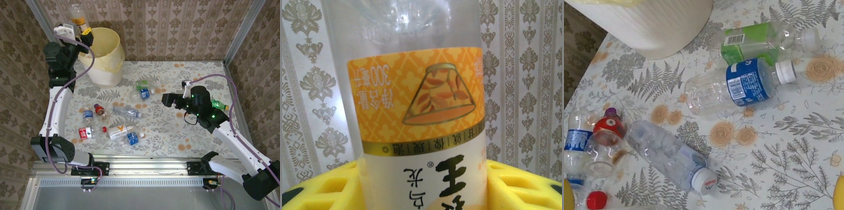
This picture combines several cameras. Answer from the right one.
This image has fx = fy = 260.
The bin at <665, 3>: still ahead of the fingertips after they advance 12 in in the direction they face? Yes
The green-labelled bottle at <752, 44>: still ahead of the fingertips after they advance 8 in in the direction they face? Yes
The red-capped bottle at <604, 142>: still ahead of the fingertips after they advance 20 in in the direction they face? No
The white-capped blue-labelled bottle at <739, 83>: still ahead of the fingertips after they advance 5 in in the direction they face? Yes
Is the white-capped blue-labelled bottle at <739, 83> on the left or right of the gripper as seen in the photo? I'm going with right.
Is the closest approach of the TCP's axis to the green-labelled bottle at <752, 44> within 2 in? No
